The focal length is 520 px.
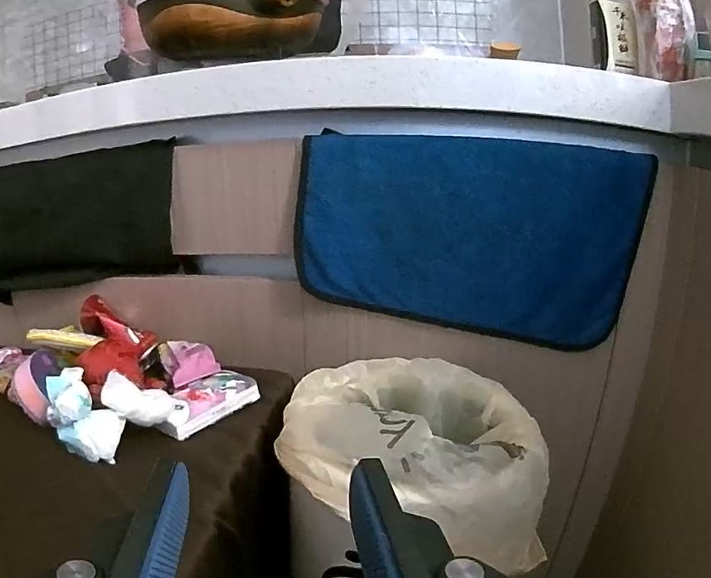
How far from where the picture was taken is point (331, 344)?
1.941 ft

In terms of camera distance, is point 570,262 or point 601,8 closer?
point 570,262

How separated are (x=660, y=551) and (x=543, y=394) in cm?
23.0

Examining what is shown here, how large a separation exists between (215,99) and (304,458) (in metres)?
0.363

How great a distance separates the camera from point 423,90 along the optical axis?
1.565 ft

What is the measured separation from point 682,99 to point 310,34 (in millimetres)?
569

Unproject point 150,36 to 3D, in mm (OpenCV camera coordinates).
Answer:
(-307, -413, 718)

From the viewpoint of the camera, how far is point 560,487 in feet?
1.993

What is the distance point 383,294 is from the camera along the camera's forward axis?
558 mm

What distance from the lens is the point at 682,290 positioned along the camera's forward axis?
472mm

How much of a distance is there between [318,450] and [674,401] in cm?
37.7

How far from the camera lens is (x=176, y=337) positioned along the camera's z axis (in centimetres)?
61.8

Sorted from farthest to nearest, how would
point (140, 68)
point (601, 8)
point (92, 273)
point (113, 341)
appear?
point (140, 68)
point (601, 8)
point (92, 273)
point (113, 341)

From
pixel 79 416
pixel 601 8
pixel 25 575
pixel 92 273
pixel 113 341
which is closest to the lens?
pixel 25 575

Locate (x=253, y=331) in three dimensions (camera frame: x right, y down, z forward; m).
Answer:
(-0.118, 0.049, 0.600)

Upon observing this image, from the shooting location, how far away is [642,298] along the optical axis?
52.5cm

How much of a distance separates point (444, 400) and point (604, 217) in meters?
0.255

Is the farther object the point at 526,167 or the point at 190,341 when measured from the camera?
the point at 190,341

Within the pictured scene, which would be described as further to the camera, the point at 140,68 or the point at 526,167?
the point at 140,68

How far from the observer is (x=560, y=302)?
20.96 inches

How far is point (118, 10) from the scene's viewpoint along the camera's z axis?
3.383 feet

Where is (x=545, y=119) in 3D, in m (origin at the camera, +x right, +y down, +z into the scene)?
(0.198, -0.173, 0.491)

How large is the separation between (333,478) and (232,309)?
27.9cm
